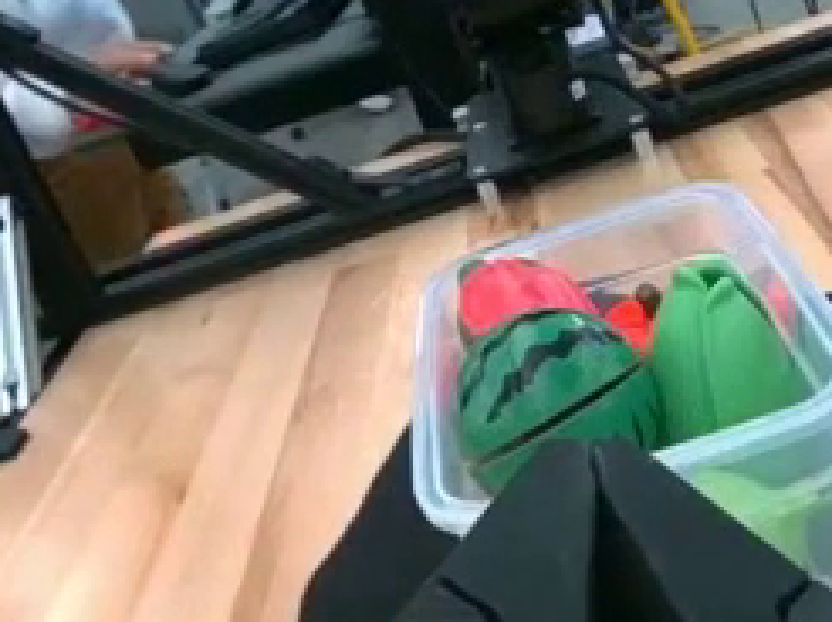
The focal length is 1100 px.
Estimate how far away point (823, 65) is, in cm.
72.1
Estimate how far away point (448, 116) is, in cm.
113.3
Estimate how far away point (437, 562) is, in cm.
39.9
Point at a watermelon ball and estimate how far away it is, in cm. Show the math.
Pixel: (552, 376)
Endpoints: (459, 418), (644, 366)
Size in pixels = √((644 − 459)² + (418 − 366)²) = 192 px
True size ≈ 5.6 cm
Depth = focal length × true size / size in pixels = 1100 × 5.6 / 192 = 32.1 cm
